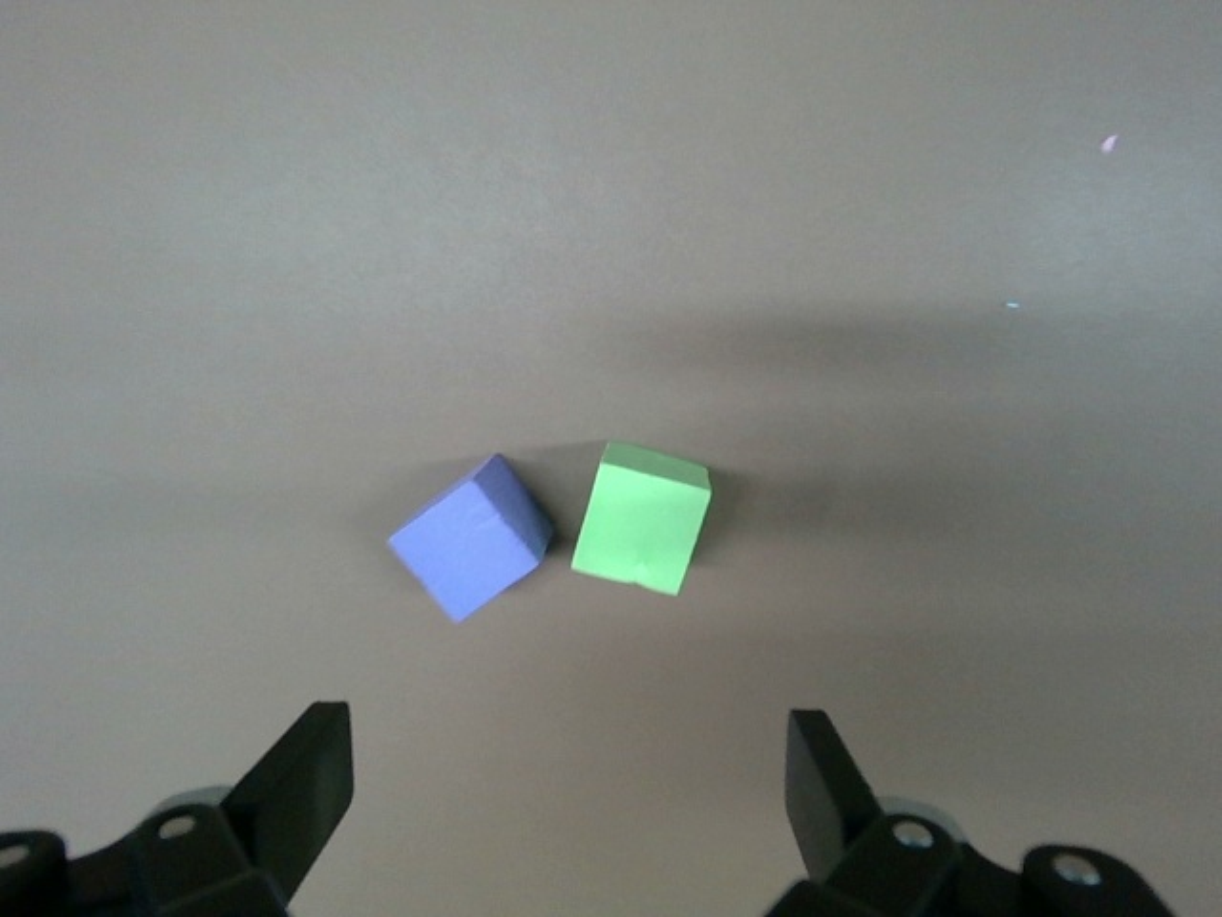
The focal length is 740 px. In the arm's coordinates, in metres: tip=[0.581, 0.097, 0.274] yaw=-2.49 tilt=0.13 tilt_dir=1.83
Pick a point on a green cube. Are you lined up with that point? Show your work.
Green cube: at (652, 497)
Where the gripper would land: (618, 498)
Offset right in the picture ~ 0.018 m
Offset up in the picture ~ 0.000 m
Picture right, in the arm's axes = (cos(yaw), sin(yaw)) = (cos(-2.49), sin(-2.49)) = (-0.795, -0.606)
Picture up, in the arm's axes = (-sin(yaw), cos(yaw)) = (0.606, -0.795)
Move = offset right * picture right + offset up * picture up = 0.018 * (-0.795, -0.606) + 0.000 * (0.606, -0.795) = (-0.014, -0.011) m
New position = tip + move = (0.581, 0.097) + (-0.014, -0.011) = (0.567, 0.086) m
Length of the move = sqrt((-0.014)**2 + (-0.011)**2) = 0.018 m
Lined up (within 0.02 m)? 0.018 < 0.02, so yes
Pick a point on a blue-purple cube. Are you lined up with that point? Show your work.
Blue-purple cube: at (482, 533)
Where the gripper would land: (618, 498)
Offset right in the picture ~ -0.072 m
Offset up in the picture ~ -0.019 m
Picture right, in the arm's axes = (cos(yaw), sin(yaw)) = (cos(-2.49), sin(-2.49)) = (-0.795, -0.606)
Picture up, in the arm's axes = (-sin(yaw), cos(yaw)) = (0.606, -0.795)
Move = offset right * picture right + offset up * picture up = -0.072 * (-0.795, -0.606) + (-0.019) * (0.606, -0.795) = (0.046, 0.059) m
New position = tip + move = (0.581, 0.097) + (0.046, 0.059) = (0.627, 0.156) m
Length of the move = sqrt(0.046**2 + 0.059**2) = 0.075 m
Lined up (within 0.02 m)? 0.075 >= 0.02, so no
